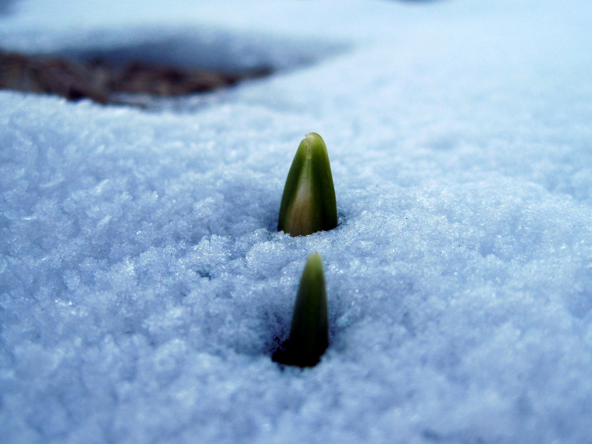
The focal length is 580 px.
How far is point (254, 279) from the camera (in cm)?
15.0
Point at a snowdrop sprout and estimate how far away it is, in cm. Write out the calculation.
Pixel: (307, 319)
Endpoints: (301, 365), (317, 252)
Apparent size = √((317 - 301)² + (365 - 252)²) = 114 px
Real size ≈ 2.5 cm
Depth = focal length · real size / apparent size = 580 · 2.5 / 114 = 12.7 cm
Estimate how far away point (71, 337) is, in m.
0.14
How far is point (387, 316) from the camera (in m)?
0.14
